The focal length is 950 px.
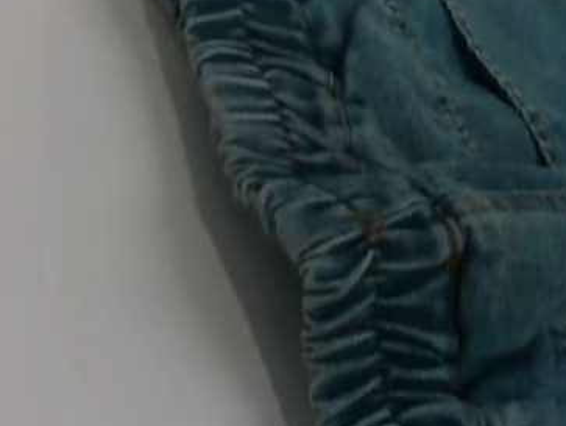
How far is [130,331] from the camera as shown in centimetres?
25.7

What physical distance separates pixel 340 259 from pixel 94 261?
67 mm

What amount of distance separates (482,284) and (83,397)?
120 millimetres

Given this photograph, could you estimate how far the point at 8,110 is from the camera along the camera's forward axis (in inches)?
10.78

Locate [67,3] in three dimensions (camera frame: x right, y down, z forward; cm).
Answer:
(-6.8, -6.7, 30.7)

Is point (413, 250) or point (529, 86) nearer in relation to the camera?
point (413, 250)

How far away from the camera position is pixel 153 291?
267 millimetres

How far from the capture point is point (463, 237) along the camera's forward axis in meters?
0.288

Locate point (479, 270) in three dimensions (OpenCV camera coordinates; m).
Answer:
(0.059, 0.018, 0.287)

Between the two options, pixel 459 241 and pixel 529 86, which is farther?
pixel 529 86

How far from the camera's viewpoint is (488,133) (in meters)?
0.366

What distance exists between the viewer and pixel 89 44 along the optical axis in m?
0.303

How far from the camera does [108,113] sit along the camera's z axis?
0.292 metres

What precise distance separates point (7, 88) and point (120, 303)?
0.072 meters

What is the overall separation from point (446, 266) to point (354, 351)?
0.140 feet

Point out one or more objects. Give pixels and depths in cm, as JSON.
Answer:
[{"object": "ruffled waist", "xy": [329, 236], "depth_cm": 27.1}]

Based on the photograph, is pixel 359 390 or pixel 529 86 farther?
pixel 529 86

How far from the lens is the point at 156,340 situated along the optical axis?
10.23 inches
